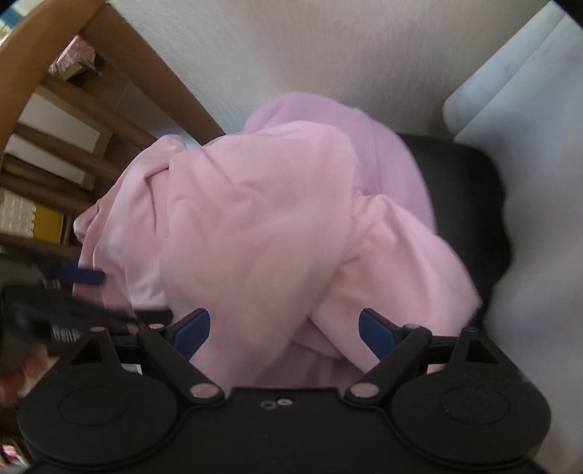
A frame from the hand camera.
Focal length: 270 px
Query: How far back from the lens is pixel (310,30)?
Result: I'd estimate 248 millimetres.
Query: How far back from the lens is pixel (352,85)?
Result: I'd estimate 337 millimetres.
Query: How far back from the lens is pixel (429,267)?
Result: I'd estimate 174 millimetres.
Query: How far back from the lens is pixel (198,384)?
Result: I'd estimate 58 millimetres.
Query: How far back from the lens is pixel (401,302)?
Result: I'd estimate 174 millimetres.
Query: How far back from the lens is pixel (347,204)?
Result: I'd estimate 193 millimetres.
